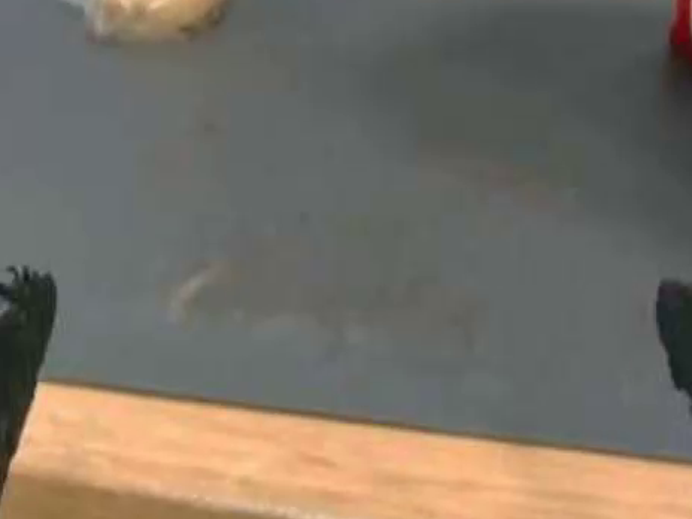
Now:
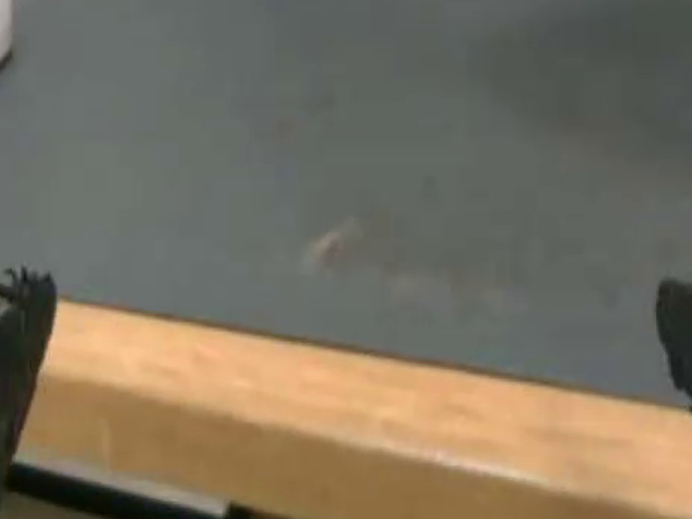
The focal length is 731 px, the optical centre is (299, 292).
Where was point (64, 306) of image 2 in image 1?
out of view
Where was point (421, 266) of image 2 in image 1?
[289, 304]
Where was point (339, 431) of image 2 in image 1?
[198, 488]
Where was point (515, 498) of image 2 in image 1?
out of view
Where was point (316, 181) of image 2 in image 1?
[191, 215]
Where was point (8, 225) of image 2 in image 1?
out of view
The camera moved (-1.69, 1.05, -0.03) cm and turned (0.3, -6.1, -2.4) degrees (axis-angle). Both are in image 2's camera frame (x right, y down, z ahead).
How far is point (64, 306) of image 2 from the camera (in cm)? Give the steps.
Match in image 1: out of view, so can't triangulate
Depth by eye ≈ 22.4 cm
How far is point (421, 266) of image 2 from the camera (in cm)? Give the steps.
Match in image 1: (289, 304)
Lens distortion: small
Corrected for the turn = (289, 304) rotated by (-0.3, 6.1, 2.4) degrees = (366, 309)
Disparity in x = 366 − 421 = -55 px
Pixels from centre = 366 − 299 = 67 px
Depth = (focal length × move right − pixels from centre × move ahead) ÷ disparity = (731 × (-1.69) − 67 × (-0.03)) ÷ (-55) = (-1235.39 − (-2.01)) ÷ (-55) = -1233.38 ÷ (-55) = 22.4 cm
